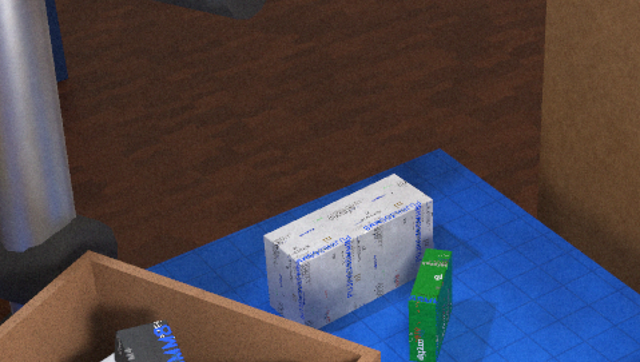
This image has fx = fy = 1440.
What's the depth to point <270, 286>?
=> 4.8 feet
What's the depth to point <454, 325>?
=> 4.7 feet
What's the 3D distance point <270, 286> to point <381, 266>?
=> 0.4 feet
